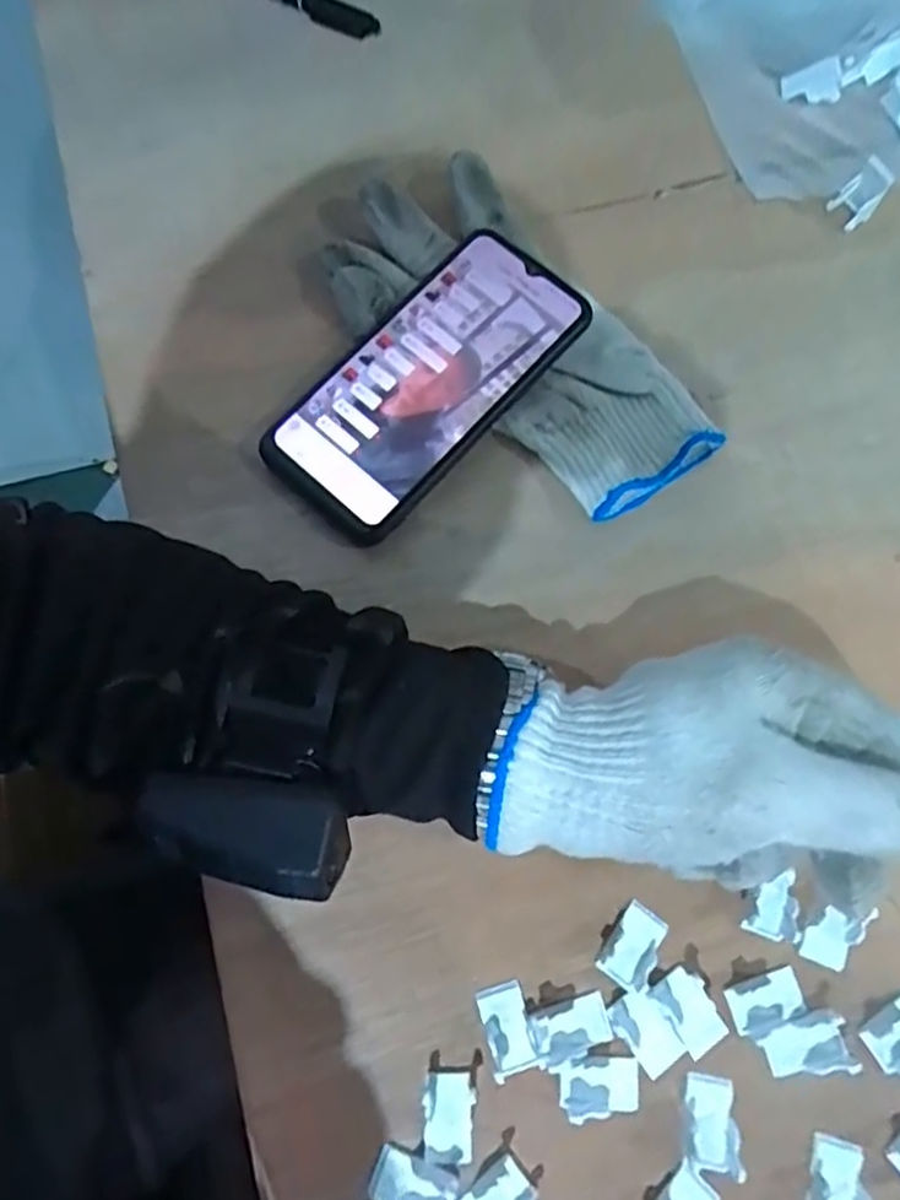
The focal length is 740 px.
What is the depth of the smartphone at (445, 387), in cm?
35.6
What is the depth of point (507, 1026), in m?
0.277
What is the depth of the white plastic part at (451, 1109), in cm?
28.0
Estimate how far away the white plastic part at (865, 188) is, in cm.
40.3
